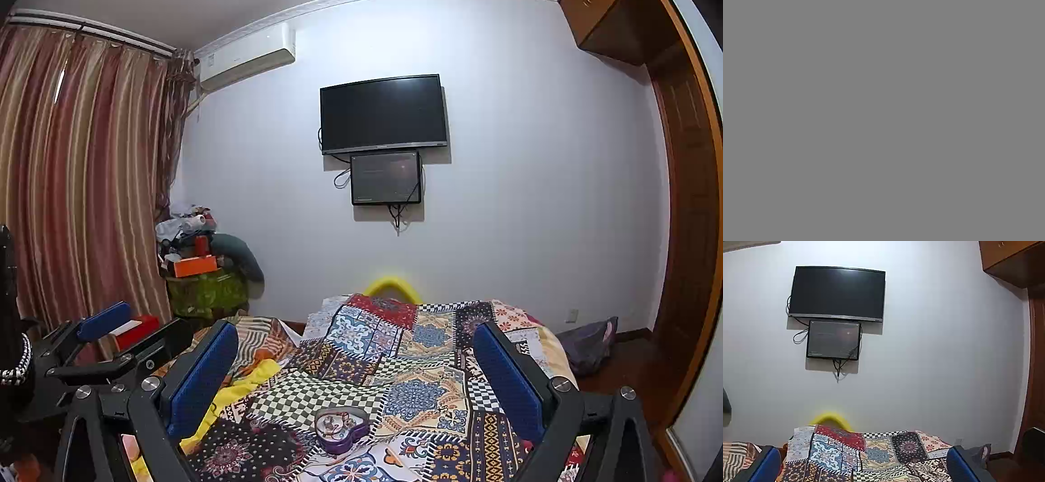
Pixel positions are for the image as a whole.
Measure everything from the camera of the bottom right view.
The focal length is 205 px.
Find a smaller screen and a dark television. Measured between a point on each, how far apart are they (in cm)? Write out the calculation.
Smaller screen: pixel (834, 339), depth: about 147.1 cm
Dark television: pixel (837, 293), depth: about 142.3 cm
Offset in the image plane: about 36.5 cm
Depth offset = 147.1 - 142.3 = 4.8 cm
Total distance = sqrt(offset in the image plane^2 + depth offset^2) = sqrt(36.5^2 + 4.8^2) = 36.8 cm
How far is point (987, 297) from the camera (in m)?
1.624
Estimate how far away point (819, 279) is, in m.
1.389
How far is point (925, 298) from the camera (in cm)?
156.7
